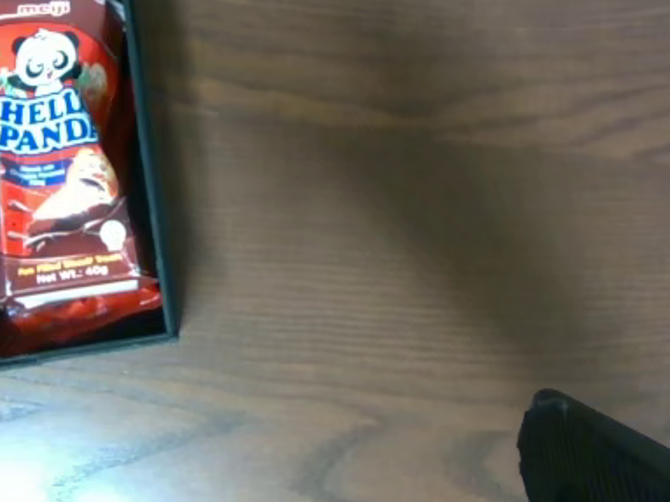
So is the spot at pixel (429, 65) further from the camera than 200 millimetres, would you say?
Yes
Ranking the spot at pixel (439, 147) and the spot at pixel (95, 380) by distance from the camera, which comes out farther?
spot at pixel (439, 147)
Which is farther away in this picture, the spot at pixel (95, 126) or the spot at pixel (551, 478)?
spot at pixel (95, 126)
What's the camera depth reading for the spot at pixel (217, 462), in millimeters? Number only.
322
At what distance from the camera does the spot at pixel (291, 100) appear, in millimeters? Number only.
360
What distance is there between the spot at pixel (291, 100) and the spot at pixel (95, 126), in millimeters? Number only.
148
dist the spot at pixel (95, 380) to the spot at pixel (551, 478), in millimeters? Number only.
274
